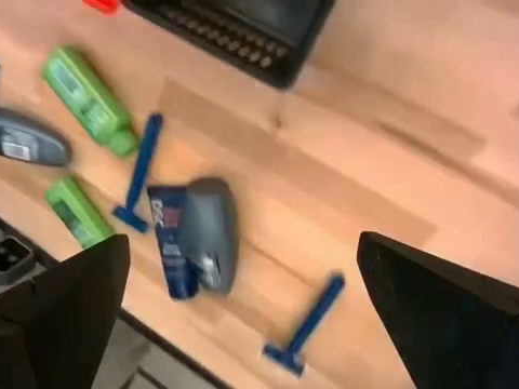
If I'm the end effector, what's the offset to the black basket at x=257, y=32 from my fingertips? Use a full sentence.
The end effector reaches the black basket at x=257, y=32 with its fingertips after moving 1.3 centimetres to the right, 7.2 centimetres up and 14.1 centimetres forward.
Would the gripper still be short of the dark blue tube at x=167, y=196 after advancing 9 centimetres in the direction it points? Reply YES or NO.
YES
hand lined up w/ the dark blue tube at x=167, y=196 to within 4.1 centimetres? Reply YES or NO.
NO
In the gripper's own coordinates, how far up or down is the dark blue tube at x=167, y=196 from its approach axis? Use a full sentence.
The gripper's vertical error to the dark blue tube at x=167, y=196, expressed in its own frame, is 5.4 centimetres down.
